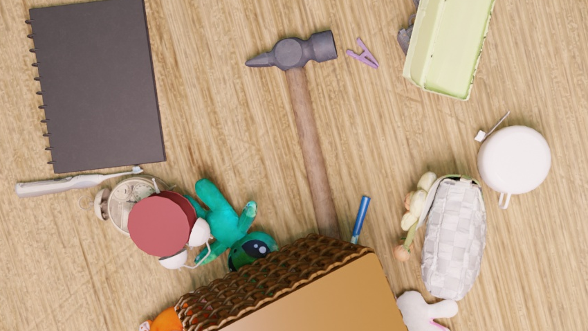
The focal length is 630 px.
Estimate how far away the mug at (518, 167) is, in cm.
88.3
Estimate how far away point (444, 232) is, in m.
0.819
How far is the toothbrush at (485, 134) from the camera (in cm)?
82.3
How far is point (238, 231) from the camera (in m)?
0.864
